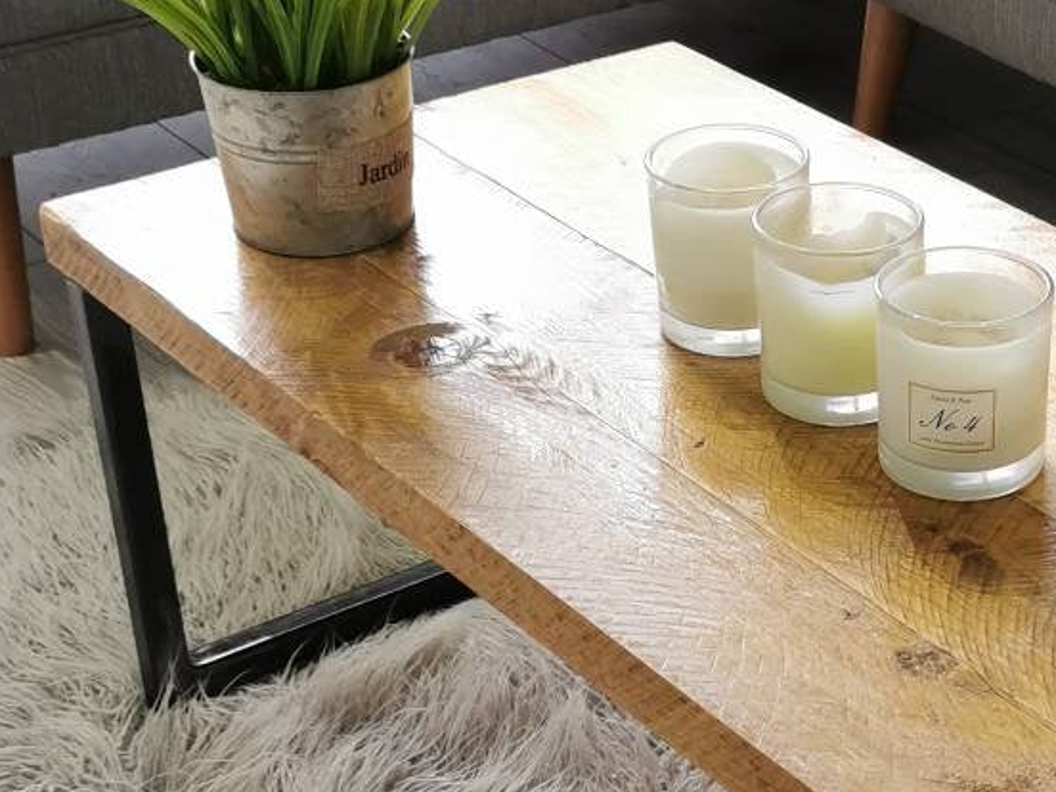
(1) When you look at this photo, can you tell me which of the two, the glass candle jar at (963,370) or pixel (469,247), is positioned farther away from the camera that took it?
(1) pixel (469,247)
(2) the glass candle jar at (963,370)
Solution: 1
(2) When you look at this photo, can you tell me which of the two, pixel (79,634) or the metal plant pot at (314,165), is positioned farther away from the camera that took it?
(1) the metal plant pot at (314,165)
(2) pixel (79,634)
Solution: 2
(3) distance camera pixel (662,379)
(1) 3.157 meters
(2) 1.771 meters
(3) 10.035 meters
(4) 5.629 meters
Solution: 2
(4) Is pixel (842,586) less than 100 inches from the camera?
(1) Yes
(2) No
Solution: 1
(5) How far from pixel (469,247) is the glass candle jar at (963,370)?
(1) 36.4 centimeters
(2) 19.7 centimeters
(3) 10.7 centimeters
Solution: 1
